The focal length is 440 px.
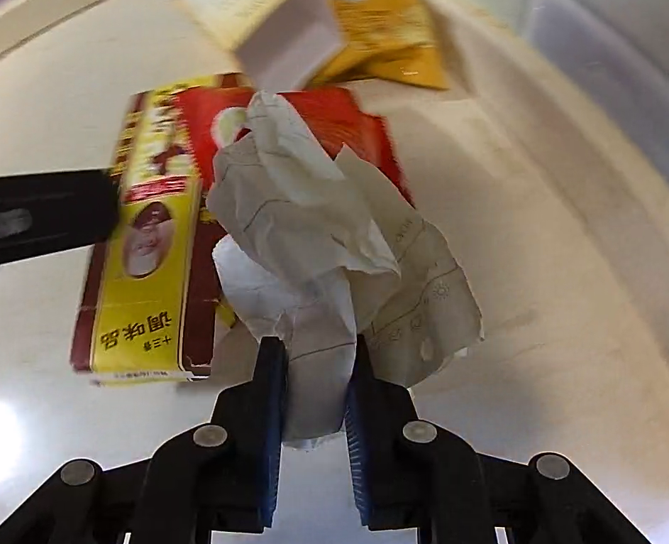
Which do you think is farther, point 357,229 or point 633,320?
point 633,320

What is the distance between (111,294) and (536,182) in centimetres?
18.4

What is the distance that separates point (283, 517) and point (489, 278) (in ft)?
0.39

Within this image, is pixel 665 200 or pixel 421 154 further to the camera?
pixel 421 154

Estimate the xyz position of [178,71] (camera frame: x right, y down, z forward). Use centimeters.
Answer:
(-9.0, -11.7, 23.0)

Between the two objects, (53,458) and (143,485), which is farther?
(53,458)

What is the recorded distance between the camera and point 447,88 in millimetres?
210

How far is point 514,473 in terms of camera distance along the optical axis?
7.2 centimetres

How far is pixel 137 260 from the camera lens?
14.3 cm

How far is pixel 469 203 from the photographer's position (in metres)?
0.19

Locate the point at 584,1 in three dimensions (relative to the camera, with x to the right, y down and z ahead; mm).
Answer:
(99, -101, 128)

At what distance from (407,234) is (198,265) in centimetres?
6.8

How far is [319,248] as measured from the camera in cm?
10.5

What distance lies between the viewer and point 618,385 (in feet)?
0.50

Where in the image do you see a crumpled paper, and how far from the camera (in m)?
(326, 220), 0.109 m

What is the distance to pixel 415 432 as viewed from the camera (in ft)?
0.26

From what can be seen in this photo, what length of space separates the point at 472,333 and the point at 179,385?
0.363 feet

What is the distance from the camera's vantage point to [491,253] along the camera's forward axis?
17.6 centimetres
